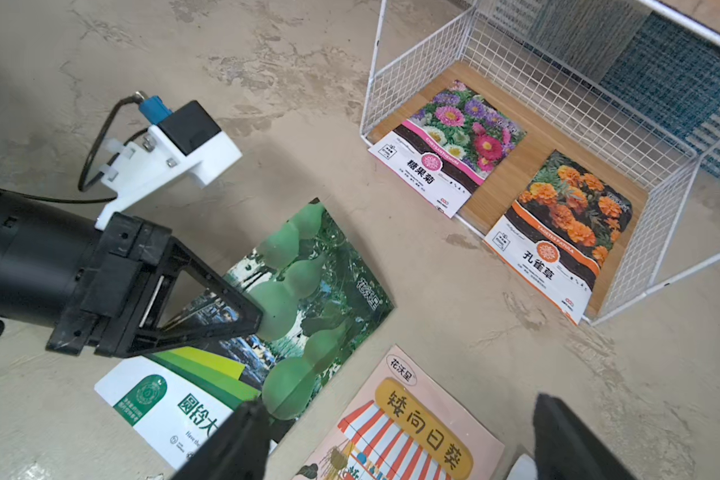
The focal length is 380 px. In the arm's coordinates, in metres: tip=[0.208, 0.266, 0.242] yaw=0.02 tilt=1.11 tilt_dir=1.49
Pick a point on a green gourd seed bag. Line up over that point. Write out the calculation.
Green gourd seed bag: at (316, 281)
Spot straight below the gripper: (338, 475)
Error right in the image ≈ -0.033 m
Error up in the image ≈ 0.116 m
Image right, in the arm's axes = (cos(yaw), sin(yaw)) = (cos(0.02), sin(0.02)) = (1.000, 0.020)
Image up, in the arm's axes = (-sin(yaw), cos(yaw)) = (-0.020, 1.000)
Move = error right · image right + error up · image up = -0.033 · (1.000, 0.020) + 0.116 · (-0.020, 1.000) = (-0.035, 0.115) m
Target = tip + move = (0.208, 0.266) + (-0.035, 0.115) = (0.173, 0.381) m
Length of the move = √((-0.035)² + 0.115²) = 0.120 m
Lined up already (within 0.02 m)? 0.120 ≥ 0.02, so no
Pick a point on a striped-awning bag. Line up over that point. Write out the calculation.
Striped-awning bag: at (411, 462)
Spot straight below the gripper: (338, 475)
Error right in the image ≈ 0.054 m
Error up in the image ≈ 0.009 m
Image right, in the arm's axes = (cos(yaw), sin(yaw)) = (cos(0.02), sin(0.02)) = (1.000, 0.020)
Image up, in the arm's axes = (-sin(yaw), cos(yaw)) = (-0.020, 1.000)
Move = error right · image right + error up · image up = 0.054 · (1.000, 0.020) + 0.009 · (-0.020, 1.000) = (0.054, 0.010) m
Target = tip + move = (0.208, 0.266) + (0.054, 0.010) = (0.262, 0.276) m
Length of the move = √(0.054² + 0.010²) = 0.055 m
Lined up already (within 0.02 m)? 0.055 ≥ 0.02, so no
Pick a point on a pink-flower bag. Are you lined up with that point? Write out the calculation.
Pink-flower bag: at (448, 145)
Spot straight below the gripper: (338, 475)
Error right in the image ≈ 0.093 m
Error up in the image ≈ 0.300 m
Image right, in the arm's axes = (cos(yaw), sin(yaw)) = (cos(0.02), sin(0.02)) = (1.000, 0.020)
Image up, in the arm's axes = (-sin(yaw), cos(yaw)) = (-0.020, 1.000)
Move = error right · image right + error up · image up = 0.093 · (1.000, 0.020) + 0.300 · (-0.020, 1.000) = (0.087, 0.302) m
Target = tip + move = (0.208, 0.266) + (0.087, 0.302) = (0.295, 0.568) m
Length of the move = √(0.087² + 0.302²) = 0.314 m
Lined up (within 0.02 m)? 0.314 ≥ 0.02, so no
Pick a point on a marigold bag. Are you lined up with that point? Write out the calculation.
Marigold bag: at (565, 227)
Spot straight below the gripper: (338, 475)
Error right in the image ≈ 0.221 m
Error up in the image ≈ 0.213 m
Image right, in the arm's axes = (cos(yaw), sin(yaw)) = (cos(0.02), sin(0.02)) = (1.000, 0.020)
Image up, in the arm's axes = (-sin(yaw), cos(yaw)) = (-0.020, 1.000)
Move = error right · image right + error up · image up = 0.221 · (1.000, 0.020) + 0.213 · (-0.020, 1.000) = (0.217, 0.217) m
Target = tip + move = (0.208, 0.266) + (0.217, 0.217) = (0.425, 0.483) m
Length of the move = √(0.217² + 0.217²) = 0.307 m
Lined up (within 0.02 m)? 0.307 ≥ 0.02, so no
